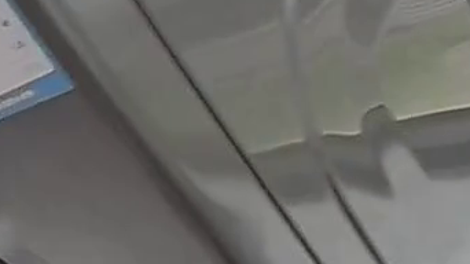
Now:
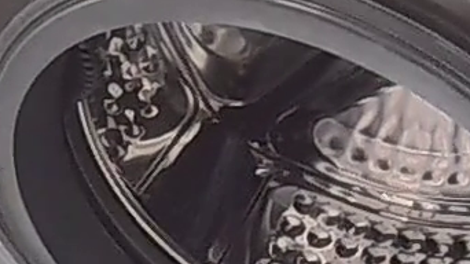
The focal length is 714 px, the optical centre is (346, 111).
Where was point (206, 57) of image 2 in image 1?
hidden
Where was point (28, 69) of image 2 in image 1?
out of view
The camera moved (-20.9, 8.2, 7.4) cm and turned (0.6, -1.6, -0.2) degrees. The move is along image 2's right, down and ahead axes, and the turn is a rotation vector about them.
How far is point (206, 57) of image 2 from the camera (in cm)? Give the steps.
In image 1: hidden, so can't triangulate
Estimated depth ≈ 67.2 cm
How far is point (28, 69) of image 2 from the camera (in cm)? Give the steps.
In image 1: out of view, so can't triangulate
Estimated depth ≈ 28.6 cm
